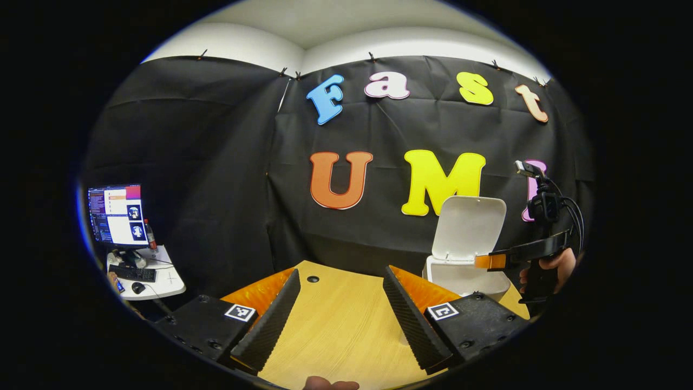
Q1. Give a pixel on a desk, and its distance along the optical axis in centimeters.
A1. x=335, y=325, 42.1 centimeters

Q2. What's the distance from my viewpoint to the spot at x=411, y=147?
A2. 64.8 centimeters.

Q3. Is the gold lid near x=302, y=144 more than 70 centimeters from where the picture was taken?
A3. Not in frame.

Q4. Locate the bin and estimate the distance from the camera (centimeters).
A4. x=466, y=276, 35.2 centimeters

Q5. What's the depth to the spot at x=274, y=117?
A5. 84.4 centimeters.

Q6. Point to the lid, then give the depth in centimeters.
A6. x=468, y=225, 33.6 centimeters

